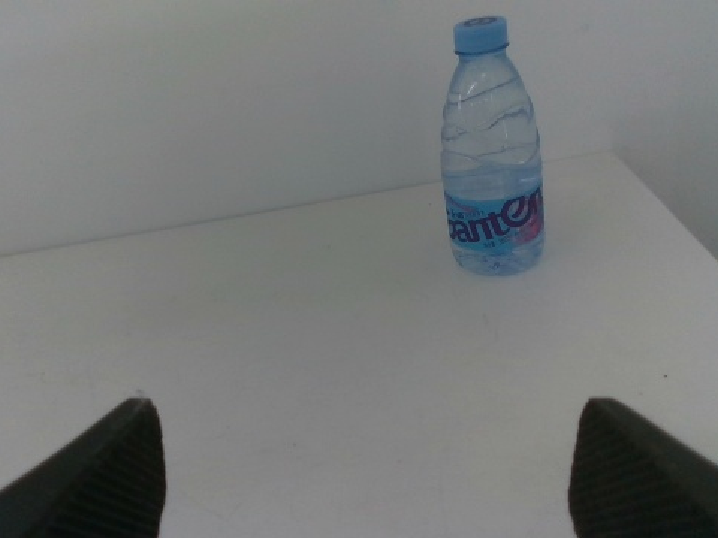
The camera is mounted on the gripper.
<question>Depth estimate for point (65, 336), please. Tell me briefly.</question>
<answer>Maybe 0.494 meters.</answer>
<question>What's the camera depth reading for point (557, 301)? Answer in a sentence.</question>
<answer>It's 0.437 meters away.</answer>
<question>How much more remote from the camera is point (132, 39) than point (495, 217)? Tell me briefly.</question>
<answer>About 0.105 meters.</answer>
